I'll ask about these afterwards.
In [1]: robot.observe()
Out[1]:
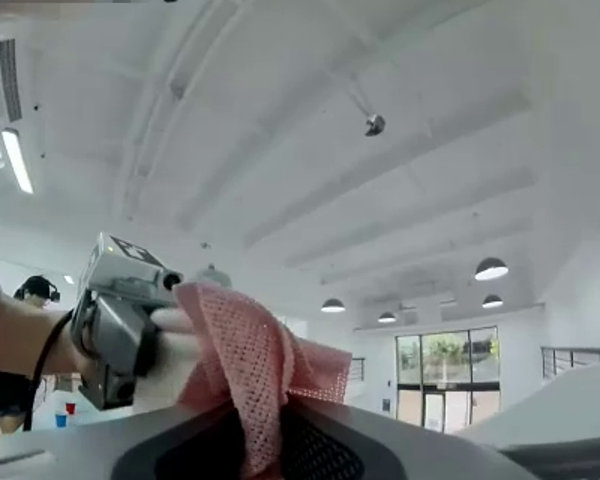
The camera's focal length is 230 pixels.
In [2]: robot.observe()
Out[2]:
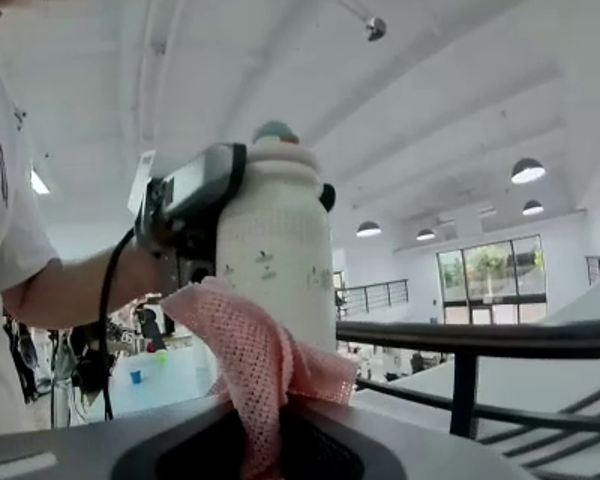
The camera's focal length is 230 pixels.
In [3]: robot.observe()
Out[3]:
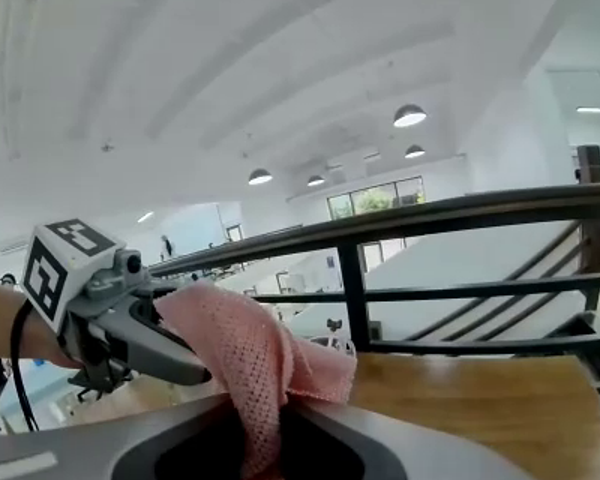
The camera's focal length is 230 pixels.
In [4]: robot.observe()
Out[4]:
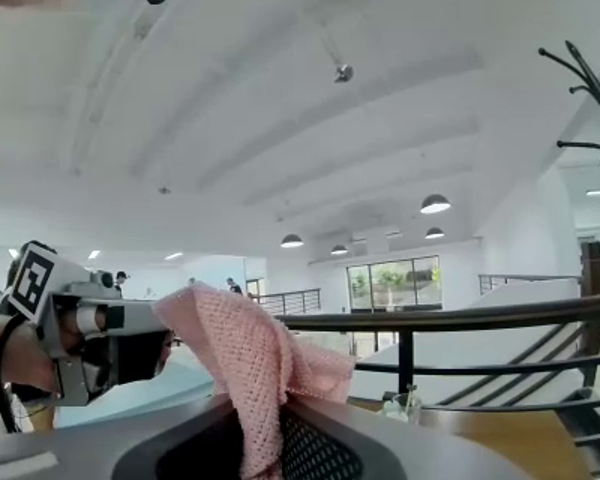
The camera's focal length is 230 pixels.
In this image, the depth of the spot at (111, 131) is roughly 8.2 ft.
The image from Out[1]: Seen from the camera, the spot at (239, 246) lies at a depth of 16.6 ft.
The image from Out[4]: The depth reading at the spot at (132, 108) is 7.7 ft.
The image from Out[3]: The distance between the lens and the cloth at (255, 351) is 0.3 ft.
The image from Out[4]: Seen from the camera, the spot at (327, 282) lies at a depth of 26.5 ft.
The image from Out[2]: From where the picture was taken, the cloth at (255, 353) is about 0.3 ft away.
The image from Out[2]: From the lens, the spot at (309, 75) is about 8.7 ft away.
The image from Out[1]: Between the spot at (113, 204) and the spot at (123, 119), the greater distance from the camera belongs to the spot at (113, 204).
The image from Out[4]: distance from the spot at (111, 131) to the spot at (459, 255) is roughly 27.9 ft
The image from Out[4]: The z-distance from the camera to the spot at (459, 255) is 20.6 ft.
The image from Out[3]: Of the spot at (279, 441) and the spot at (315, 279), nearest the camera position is the spot at (279, 441).
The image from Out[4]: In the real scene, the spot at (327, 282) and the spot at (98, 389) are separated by 26.7 ft, point to point.
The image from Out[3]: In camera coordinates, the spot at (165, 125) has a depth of 12.5 ft.
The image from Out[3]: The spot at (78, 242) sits 0.4 ft from the camera.
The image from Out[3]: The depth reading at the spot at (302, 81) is 12.7 ft.
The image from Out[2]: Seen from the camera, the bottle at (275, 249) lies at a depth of 0.4 ft.
